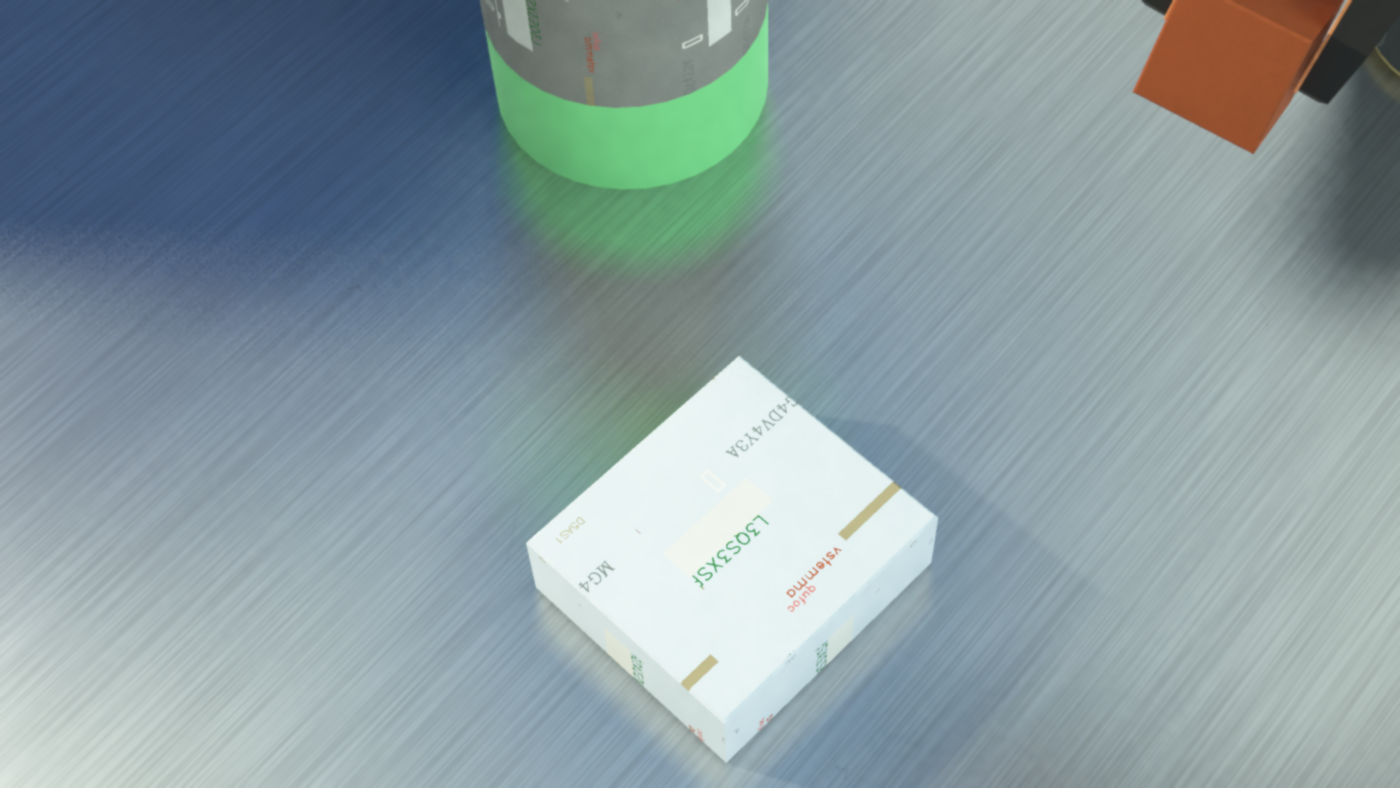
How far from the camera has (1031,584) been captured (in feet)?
1.83

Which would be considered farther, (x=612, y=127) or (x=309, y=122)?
(x=309, y=122)

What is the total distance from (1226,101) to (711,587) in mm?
215

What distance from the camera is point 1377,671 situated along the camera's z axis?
0.54m

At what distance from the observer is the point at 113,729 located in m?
0.54

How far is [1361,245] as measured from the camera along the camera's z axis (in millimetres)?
614

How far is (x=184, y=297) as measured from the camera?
61.6 centimetres

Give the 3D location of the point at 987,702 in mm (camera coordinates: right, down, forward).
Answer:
(77, 83, 541)

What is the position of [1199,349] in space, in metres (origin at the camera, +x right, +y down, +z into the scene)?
(0.147, -0.013, 0.596)

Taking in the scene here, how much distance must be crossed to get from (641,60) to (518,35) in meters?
0.04

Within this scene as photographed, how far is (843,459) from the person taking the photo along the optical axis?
21.57 inches

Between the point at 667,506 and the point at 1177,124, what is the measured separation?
220mm

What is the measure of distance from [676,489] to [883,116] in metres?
0.17

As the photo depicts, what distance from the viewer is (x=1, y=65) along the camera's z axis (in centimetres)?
66.6

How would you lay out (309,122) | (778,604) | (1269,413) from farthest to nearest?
(309,122)
(1269,413)
(778,604)

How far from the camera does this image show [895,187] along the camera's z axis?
63.0cm

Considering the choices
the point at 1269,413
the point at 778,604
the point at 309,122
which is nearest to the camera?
the point at 778,604

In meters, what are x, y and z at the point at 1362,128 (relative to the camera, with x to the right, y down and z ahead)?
(0.209, -0.084, 0.637)

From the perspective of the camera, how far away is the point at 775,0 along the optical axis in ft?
2.20

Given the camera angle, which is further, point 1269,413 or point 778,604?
point 1269,413

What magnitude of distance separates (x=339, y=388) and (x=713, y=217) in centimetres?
12.6

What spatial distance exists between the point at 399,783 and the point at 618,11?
0.22 m

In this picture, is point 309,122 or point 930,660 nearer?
point 930,660
